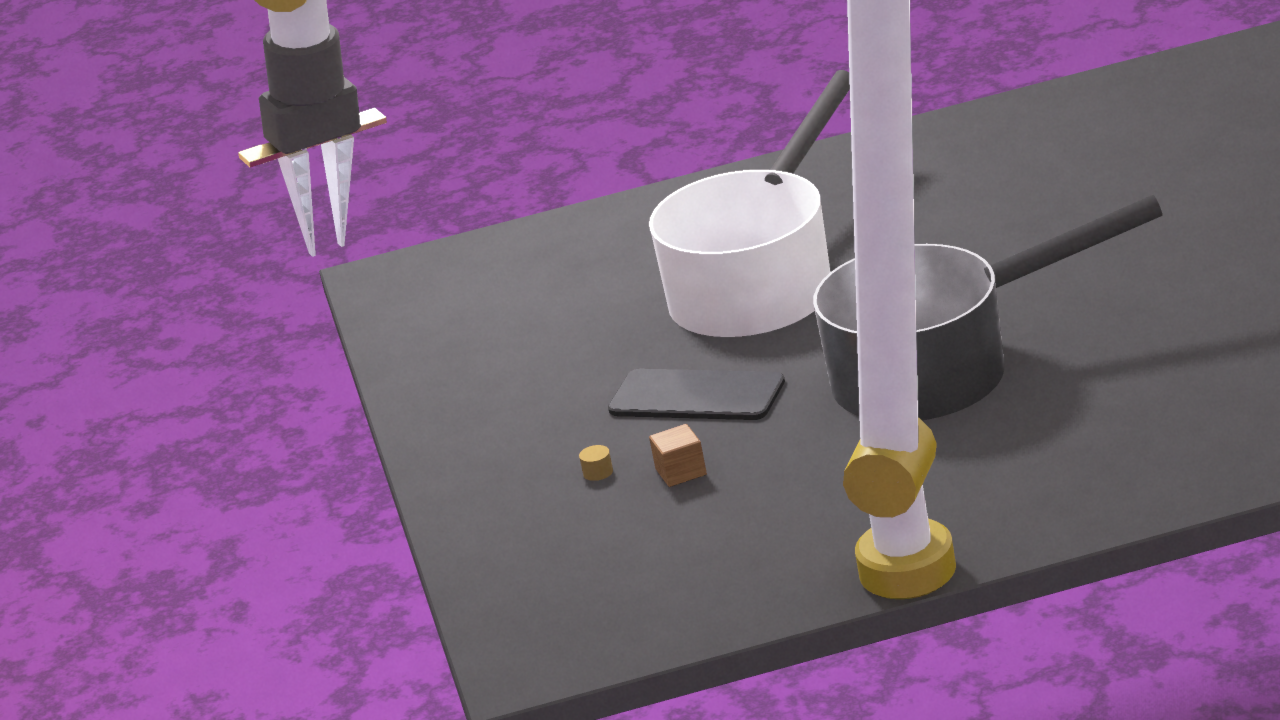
The pot @ (x=958, y=301) sits 354 cm from the camera.
The direct distance between the phone @ (x=697, y=394) and the pot @ (x=958, y=301) works out to 26 cm.
The z-distance from the camera to the phone @ (x=697, y=394) is 353 cm.
The vector from point (x=121, y=415) to the cube @ (x=677, y=455) has a length of 210 cm.
